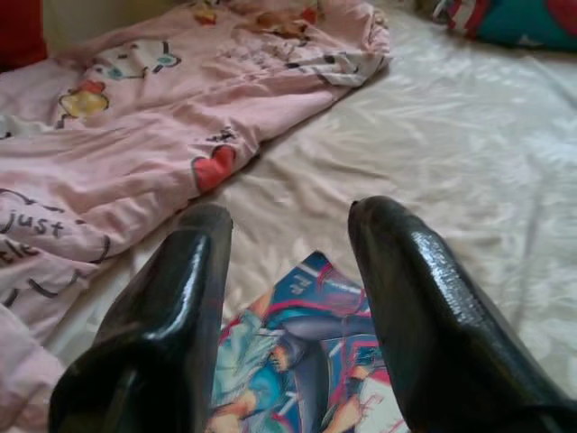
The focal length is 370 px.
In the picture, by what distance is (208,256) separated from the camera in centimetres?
6.9

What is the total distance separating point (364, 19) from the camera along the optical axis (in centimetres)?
84.1

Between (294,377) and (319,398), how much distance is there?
2.3cm

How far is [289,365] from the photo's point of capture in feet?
0.899

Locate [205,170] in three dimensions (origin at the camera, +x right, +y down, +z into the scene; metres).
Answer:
(-0.092, -0.050, 0.416)

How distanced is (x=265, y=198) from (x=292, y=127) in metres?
0.171

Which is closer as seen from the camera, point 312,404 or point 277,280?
point 312,404

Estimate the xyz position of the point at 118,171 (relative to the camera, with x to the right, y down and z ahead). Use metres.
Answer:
(-0.181, -0.045, 0.392)

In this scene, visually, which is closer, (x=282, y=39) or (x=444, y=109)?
(x=444, y=109)

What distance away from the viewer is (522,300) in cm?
33.6

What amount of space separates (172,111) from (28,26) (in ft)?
1.433

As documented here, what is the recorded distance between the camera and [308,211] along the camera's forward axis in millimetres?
429

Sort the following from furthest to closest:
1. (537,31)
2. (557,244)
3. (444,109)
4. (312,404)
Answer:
(537,31)
(444,109)
(557,244)
(312,404)

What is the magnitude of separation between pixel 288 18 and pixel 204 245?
3.275 feet

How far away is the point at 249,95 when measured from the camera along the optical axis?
56.9 cm

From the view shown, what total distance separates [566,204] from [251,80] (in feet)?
1.581

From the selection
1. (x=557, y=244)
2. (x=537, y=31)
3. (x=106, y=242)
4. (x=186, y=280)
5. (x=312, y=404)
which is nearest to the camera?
(x=186, y=280)

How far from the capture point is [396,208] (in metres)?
0.084

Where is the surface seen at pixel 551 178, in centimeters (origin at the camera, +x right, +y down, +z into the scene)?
(36.3, -4.8, 48.6)

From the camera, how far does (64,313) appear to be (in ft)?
0.976

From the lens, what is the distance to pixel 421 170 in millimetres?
497

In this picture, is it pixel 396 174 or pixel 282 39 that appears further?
pixel 282 39

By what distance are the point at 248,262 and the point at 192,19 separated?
801 millimetres
